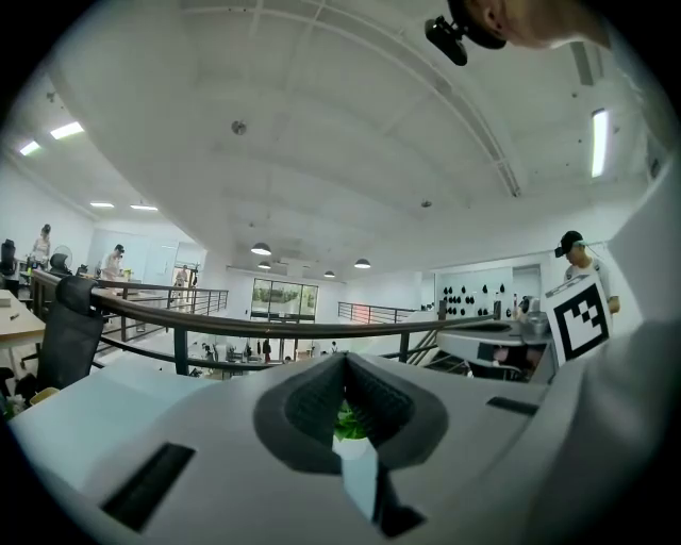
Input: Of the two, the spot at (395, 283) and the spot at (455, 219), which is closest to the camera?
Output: spot at (455, 219)
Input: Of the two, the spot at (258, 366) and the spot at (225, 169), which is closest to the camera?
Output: spot at (258, 366)
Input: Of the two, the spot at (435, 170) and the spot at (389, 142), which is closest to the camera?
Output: spot at (389, 142)
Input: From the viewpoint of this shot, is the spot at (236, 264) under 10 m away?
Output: Yes.
